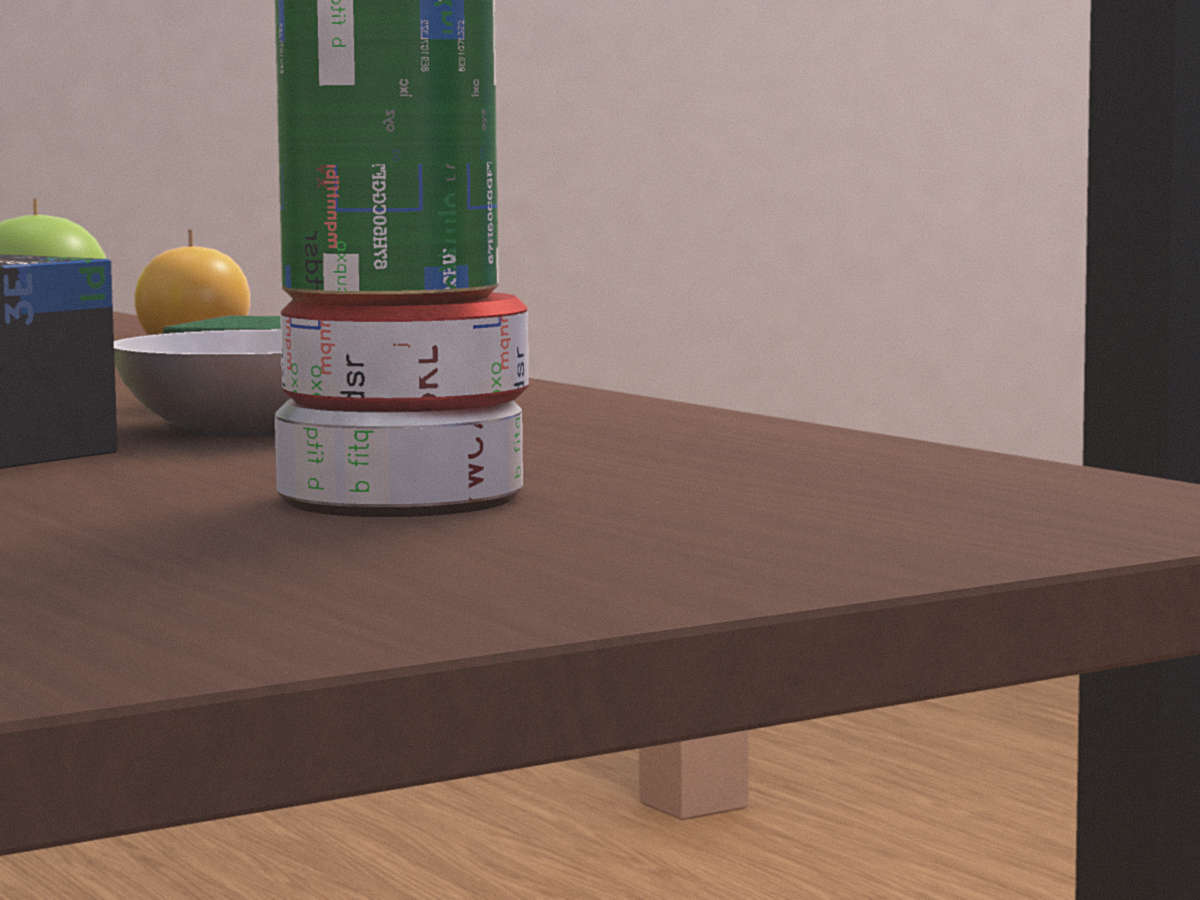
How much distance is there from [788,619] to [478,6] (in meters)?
0.269

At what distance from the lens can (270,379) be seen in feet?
3.317

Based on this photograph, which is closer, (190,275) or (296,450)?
(296,450)

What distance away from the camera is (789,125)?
14.762 feet

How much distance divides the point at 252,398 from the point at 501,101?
3705mm

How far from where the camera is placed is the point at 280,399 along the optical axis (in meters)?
1.019

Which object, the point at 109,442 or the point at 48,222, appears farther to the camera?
the point at 48,222

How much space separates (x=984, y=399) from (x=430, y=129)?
3.712 metres

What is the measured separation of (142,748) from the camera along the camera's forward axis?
0.563 meters

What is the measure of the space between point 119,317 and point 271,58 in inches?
125.53

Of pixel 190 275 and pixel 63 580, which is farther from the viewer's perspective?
pixel 190 275

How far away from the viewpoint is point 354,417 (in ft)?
2.698

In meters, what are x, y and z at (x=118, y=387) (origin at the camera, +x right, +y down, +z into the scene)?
(-0.241, -0.031, 1.244)

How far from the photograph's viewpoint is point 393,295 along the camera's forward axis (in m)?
0.819

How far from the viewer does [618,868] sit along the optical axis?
291.3cm

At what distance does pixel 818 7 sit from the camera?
175.41 inches

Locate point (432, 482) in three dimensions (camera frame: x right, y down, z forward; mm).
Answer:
(-55, 11, 823)

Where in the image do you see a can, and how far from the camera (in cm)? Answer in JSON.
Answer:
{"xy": [398, 460], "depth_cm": 82.0}
